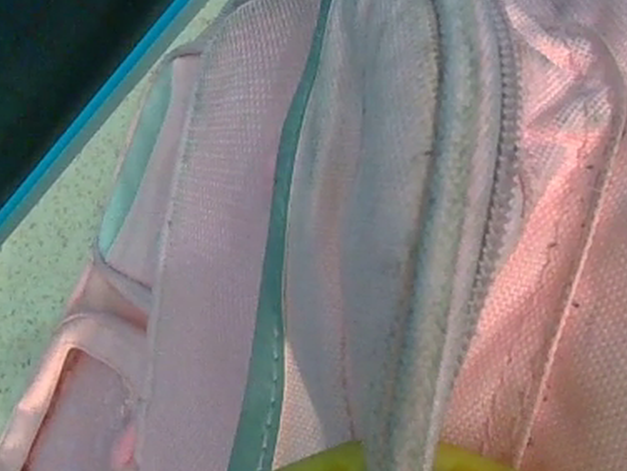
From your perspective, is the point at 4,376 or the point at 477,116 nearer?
the point at 477,116

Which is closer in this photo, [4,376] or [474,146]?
[474,146]

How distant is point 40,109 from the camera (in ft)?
1.57

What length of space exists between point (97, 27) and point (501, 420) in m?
0.45

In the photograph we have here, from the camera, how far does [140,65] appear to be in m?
0.48

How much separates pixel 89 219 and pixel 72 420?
0.15m

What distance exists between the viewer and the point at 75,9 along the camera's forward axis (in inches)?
17.91

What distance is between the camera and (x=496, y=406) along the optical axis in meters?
0.10

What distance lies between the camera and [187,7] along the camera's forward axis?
1.552ft

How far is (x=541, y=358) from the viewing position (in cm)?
9.6

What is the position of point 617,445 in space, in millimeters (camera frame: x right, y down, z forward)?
(43, 29, 86)

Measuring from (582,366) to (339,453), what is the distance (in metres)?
0.04

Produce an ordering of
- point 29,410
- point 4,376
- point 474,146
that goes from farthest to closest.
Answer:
point 4,376 > point 29,410 > point 474,146

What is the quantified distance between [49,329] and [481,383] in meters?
0.39

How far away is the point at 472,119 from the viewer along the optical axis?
3.20 inches

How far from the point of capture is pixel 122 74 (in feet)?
1.58

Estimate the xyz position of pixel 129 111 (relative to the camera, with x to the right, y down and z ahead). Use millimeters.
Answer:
(-124, -85, 458)

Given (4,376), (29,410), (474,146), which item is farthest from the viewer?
(4,376)

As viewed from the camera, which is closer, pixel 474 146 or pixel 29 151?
pixel 474 146

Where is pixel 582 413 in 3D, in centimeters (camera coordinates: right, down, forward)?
(3.9, 2.6, 9.1)

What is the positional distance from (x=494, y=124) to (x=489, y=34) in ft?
0.04

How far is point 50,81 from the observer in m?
0.47

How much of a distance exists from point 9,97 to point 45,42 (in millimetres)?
45
